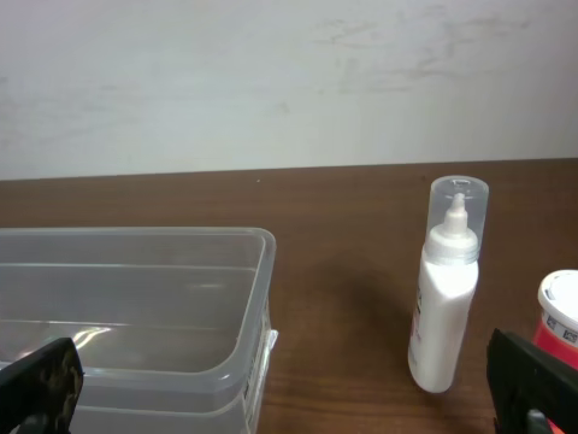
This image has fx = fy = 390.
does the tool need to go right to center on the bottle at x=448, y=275 Yes.
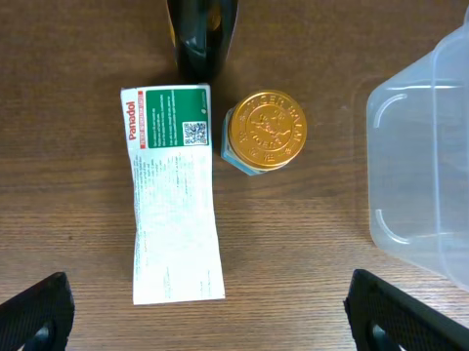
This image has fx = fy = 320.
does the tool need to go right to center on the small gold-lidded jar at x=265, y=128 Yes.
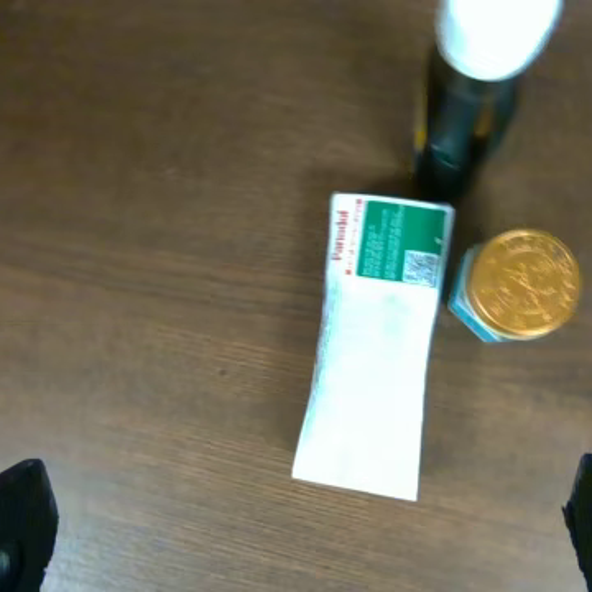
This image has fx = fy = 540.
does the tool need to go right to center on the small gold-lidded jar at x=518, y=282 Yes.
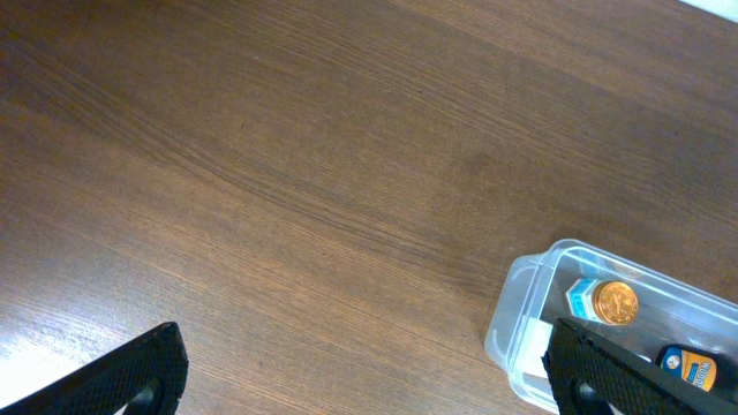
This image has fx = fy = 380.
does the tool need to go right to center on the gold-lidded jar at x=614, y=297 Yes.
